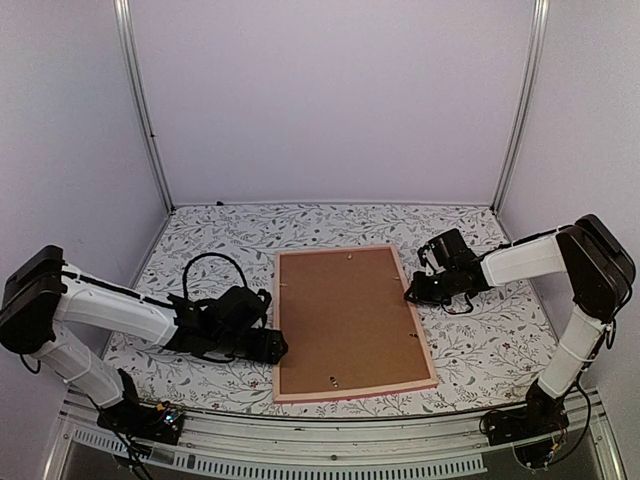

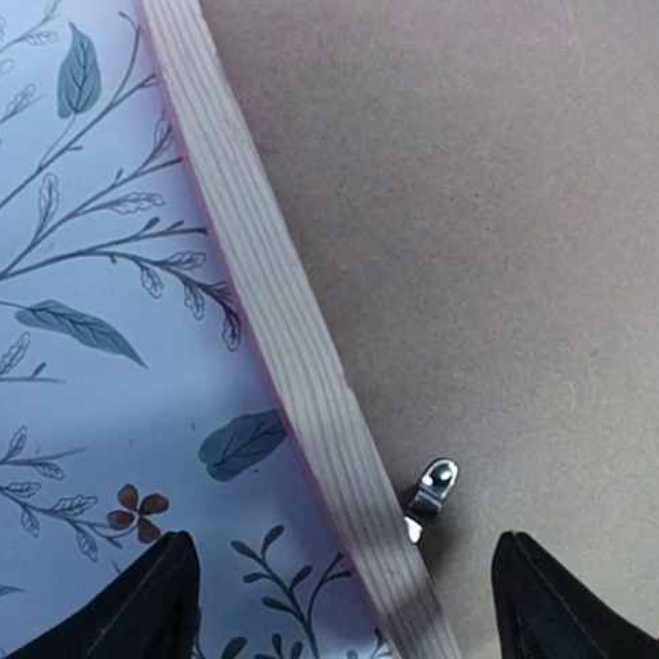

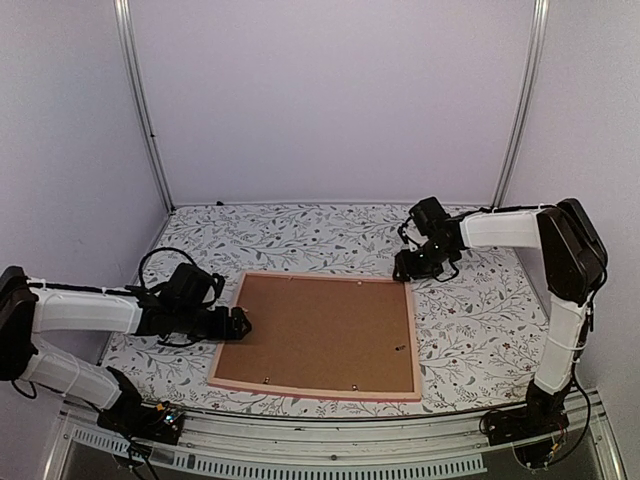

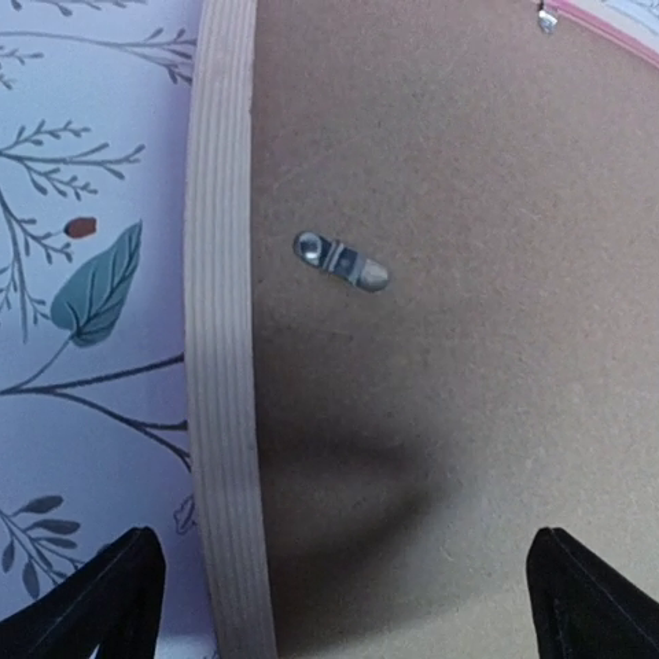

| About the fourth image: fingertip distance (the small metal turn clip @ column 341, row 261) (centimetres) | 7 |
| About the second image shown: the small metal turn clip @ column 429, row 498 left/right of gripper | right |
